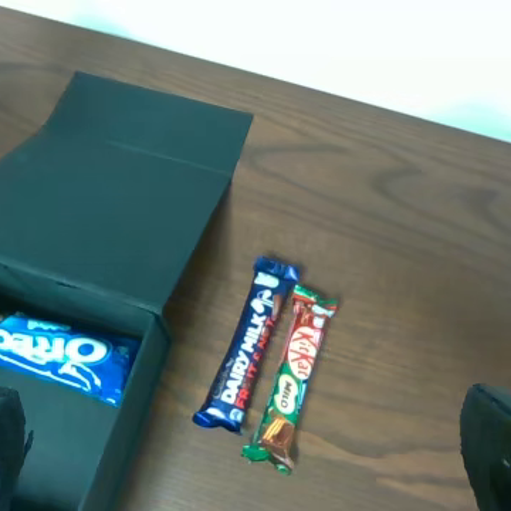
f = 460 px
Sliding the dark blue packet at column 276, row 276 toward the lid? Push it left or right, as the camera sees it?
Left.
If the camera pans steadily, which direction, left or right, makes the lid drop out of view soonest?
Right.
